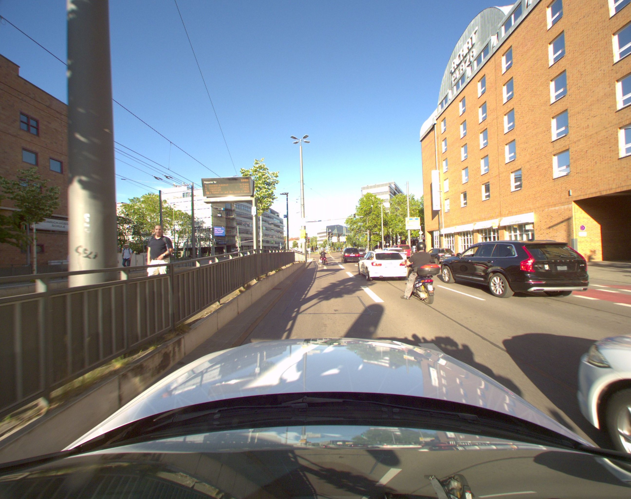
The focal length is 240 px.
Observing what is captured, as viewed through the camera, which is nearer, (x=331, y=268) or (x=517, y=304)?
(x=517, y=304)

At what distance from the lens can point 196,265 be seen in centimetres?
388

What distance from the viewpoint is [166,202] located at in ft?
233

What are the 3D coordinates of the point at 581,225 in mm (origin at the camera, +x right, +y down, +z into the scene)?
(18062, -1581, 16315)

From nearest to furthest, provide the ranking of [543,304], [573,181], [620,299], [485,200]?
[543,304], [620,299], [573,181], [485,200]

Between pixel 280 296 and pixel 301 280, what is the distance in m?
4.45

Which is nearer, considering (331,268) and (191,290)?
(191,290)

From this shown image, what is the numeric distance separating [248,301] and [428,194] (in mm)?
39222

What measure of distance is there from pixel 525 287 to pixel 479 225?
22748 mm

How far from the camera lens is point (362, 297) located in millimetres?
7415

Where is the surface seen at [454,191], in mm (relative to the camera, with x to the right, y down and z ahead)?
(17573, -7319, 30823)

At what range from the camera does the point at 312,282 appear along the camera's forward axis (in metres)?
11.3

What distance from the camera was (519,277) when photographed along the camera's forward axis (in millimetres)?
6565

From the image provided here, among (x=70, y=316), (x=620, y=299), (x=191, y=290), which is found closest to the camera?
(x=70, y=316)

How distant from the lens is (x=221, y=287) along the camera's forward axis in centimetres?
474

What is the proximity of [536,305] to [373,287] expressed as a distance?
4694 millimetres

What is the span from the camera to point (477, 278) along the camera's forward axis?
8259mm

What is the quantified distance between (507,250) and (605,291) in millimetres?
3953

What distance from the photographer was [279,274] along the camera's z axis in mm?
10178

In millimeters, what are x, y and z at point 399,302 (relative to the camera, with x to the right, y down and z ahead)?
(2236, 1514, 6663)

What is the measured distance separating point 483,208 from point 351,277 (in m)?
21.3

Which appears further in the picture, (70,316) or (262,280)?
(262,280)

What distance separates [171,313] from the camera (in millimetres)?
3137
